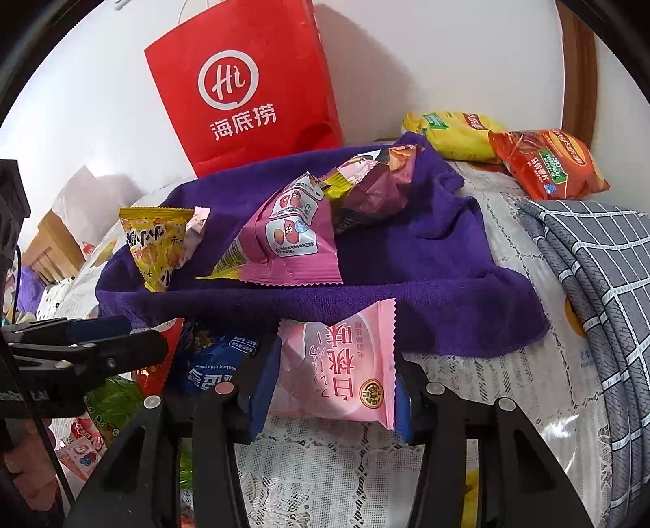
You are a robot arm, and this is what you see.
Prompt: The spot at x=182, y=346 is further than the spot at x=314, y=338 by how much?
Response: 2.3 centimetres

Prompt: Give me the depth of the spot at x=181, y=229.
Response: 19.5 centimetres

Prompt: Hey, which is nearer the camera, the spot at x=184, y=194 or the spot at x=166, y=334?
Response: the spot at x=166, y=334

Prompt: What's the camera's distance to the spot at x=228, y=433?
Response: 5.9 centimetres

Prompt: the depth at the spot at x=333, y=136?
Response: 29.0 centimetres

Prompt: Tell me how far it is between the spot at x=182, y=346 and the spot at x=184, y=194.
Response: 25.2 centimetres

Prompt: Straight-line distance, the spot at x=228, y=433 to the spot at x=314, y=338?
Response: 5.8 centimetres

